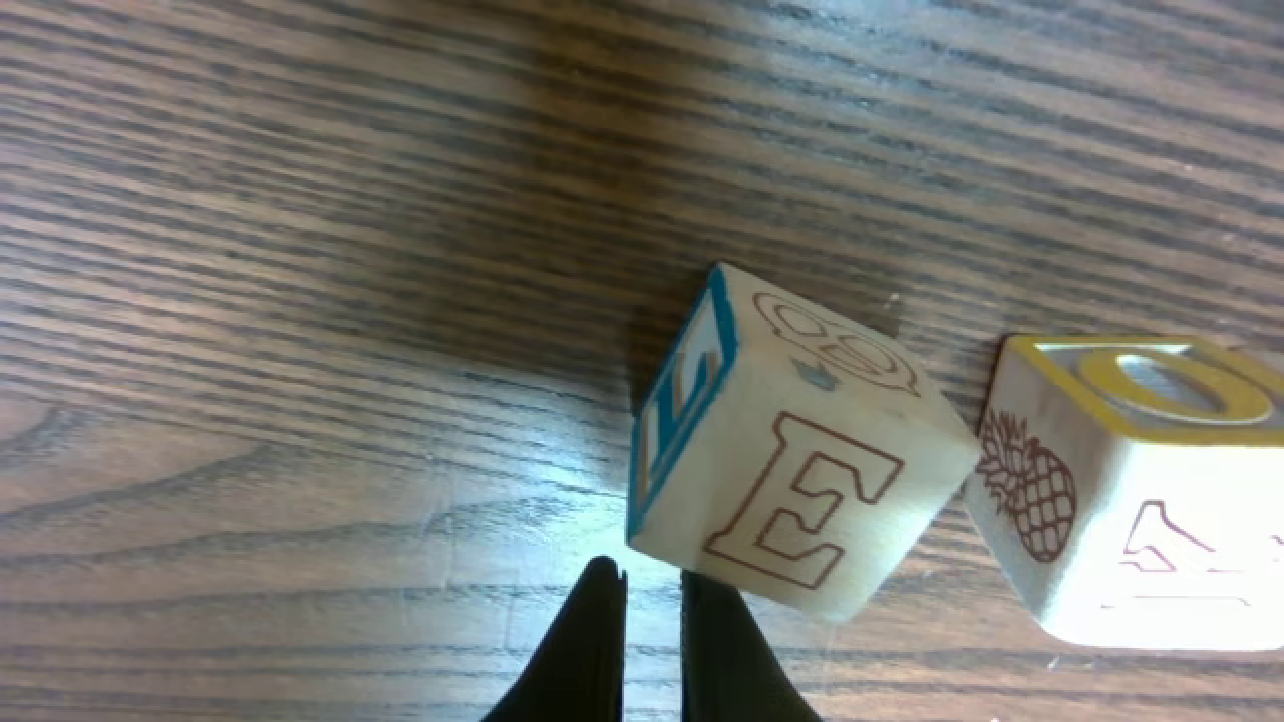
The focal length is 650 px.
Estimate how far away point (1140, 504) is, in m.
0.07
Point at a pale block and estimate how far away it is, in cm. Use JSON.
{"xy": [805, 442], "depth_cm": 6.8}
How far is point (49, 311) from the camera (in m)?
0.10
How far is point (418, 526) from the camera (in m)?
0.11
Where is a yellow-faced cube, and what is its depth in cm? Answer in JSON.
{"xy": [1126, 494], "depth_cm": 7.2}
